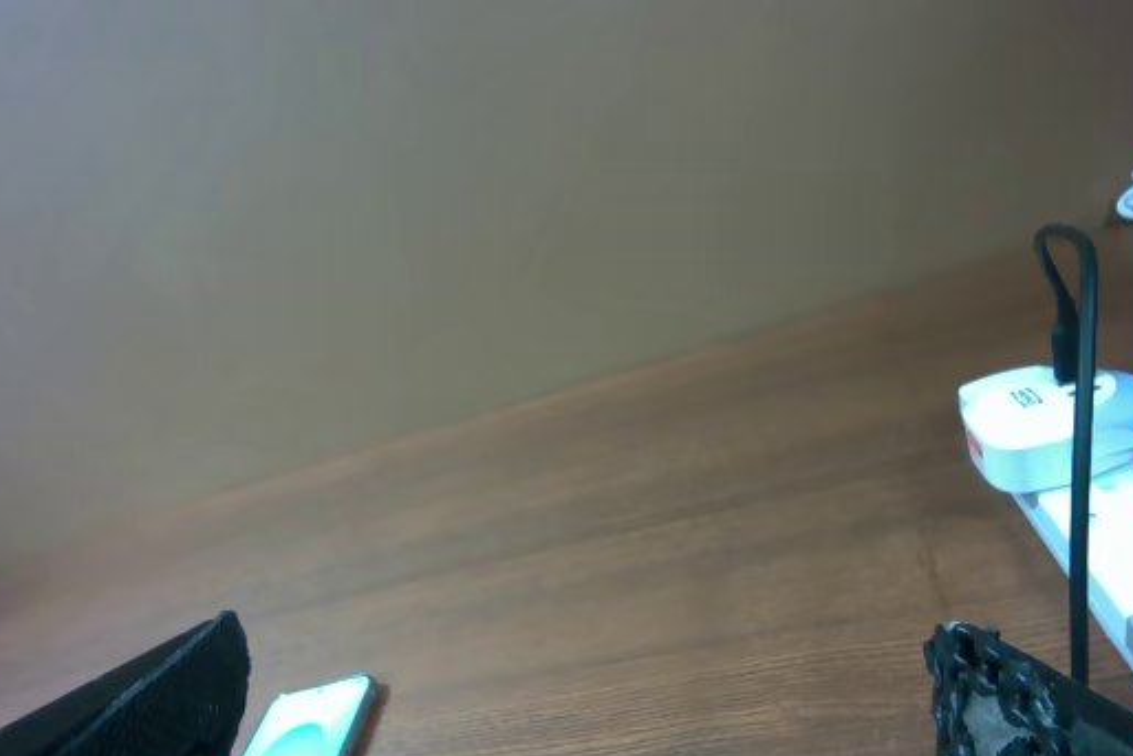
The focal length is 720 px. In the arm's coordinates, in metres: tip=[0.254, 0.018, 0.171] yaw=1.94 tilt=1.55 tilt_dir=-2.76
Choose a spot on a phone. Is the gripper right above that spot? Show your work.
Phone: at (307, 730)
Going straight down, the gripper lands: below the image
Gap right in the image ~ -0.225 m
Gap up in the image ~ 0.185 m
Image right, in the arm's axes = (cos(yaw), sin(yaw)) = (cos(1.94), sin(1.94)) = (-0.361, 0.933)
Image up, in the arm's axes = (-sin(yaw), cos(yaw)) = (-0.933, -0.361)
Move = gap right * image right + gap up * image up = -0.225 * (-0.361, 0.933) + 0.185 * (-0.933, -0.361) = (-0.091, -0.277) m
Target = tip + move = (0.254, 0.018) + (-0.091, -0.277) = (0.163, -0.259) m
Distance to move = sqrt((-0.091)**2 + (-0.277)**2) = 0.292 m
Lined up (within 0.02 m)? 0.292 >= 0.02, so no
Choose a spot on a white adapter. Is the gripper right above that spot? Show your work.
White adapter: at (1019, 406)
Going straight down, the gripper lands: below the image
Gap right in the image ~ 0.150 m
Gap up in the image ~ 0.210 m
Image right, in the arm's axes = (cos(yaw), sin(yaw)) = (cos(1.94), sin(1.94)) = (-0.361, 0.933)
Image up, in the arm's axes = (-sin(yaw), cos(yaw)) = (-0.933, -0.361)
Move = gap right * image right + gap up * image up = 0.150 * (-0.361, 0.933) + 0.210 * (-0.933, -0.361) = (-0.250, 0.064) m
Target = tip + move = (0.254, 0.018) + (-0.250, 0.064) = (0.004, 0.082) m
Distance to move = sqrt((-0.250)**2 + 0.064**2) = 0.258 m
Lined up (within 0.02 m)? 0.258 >= 0.02, so no
